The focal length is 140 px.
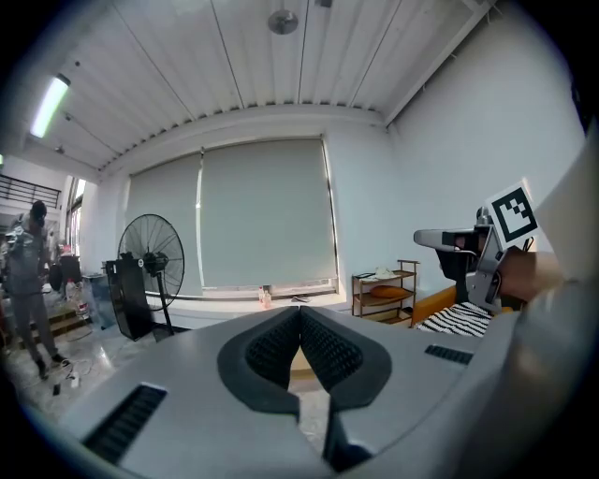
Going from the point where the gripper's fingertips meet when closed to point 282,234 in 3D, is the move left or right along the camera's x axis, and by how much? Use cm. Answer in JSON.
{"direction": "left", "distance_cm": 27.2}

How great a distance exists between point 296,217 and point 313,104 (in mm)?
1747

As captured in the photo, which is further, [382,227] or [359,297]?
[382,227]

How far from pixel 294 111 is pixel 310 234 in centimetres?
177.0

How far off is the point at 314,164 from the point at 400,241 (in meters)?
1.653

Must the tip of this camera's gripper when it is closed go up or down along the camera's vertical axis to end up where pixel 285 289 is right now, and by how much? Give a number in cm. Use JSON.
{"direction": "down", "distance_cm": 74.0}

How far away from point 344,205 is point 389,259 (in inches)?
37.62

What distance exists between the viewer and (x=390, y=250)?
1735mm

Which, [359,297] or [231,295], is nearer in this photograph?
[359,297]

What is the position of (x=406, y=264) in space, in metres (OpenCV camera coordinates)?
(1.420, 0.416, 1.664)

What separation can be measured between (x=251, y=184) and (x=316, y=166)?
96.6 cm

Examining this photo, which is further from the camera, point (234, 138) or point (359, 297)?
point (234, 138)

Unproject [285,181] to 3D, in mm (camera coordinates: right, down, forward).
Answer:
(-227, -734, 1896)

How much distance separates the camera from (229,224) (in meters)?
1.799

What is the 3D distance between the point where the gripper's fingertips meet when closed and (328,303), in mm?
1752

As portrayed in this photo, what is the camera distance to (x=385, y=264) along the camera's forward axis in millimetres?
1714

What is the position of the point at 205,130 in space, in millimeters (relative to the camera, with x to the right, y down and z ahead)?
(-1417, -1515, 1566)

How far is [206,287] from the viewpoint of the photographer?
5.653ft

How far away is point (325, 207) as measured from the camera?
75.50 inches

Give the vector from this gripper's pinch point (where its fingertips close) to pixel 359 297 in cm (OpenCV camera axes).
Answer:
(59.8, 62.5, 125.6)

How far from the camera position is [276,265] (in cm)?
181.7

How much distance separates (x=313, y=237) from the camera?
187.8 centimetres

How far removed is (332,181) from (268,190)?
2.900 feet

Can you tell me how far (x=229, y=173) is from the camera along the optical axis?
1841 millimetres

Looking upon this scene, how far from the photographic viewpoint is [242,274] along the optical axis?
1.773m
